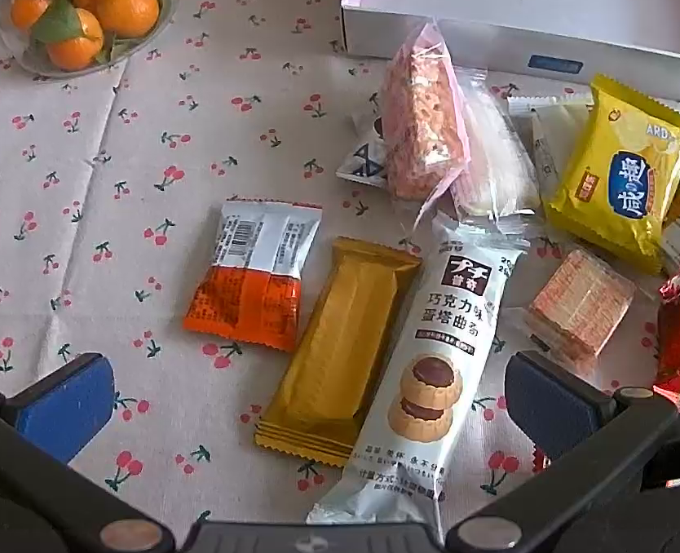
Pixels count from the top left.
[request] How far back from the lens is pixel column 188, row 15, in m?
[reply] Roughly 0.396 m from the viewpoint.
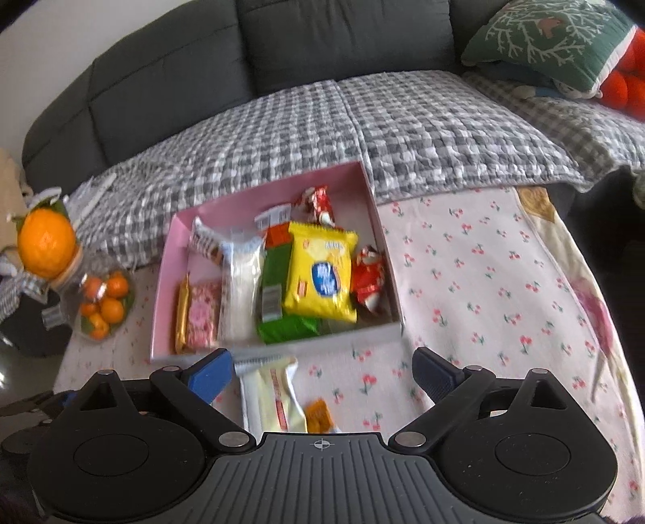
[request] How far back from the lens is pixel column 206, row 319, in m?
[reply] Roughly 0.297 m from the viewpoint.
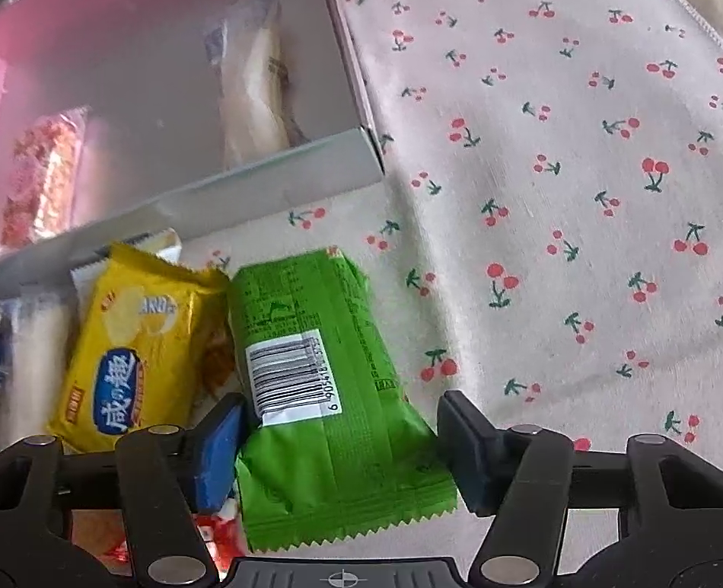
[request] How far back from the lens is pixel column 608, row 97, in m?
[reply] Roughly 0.243 m from the viewpoint.
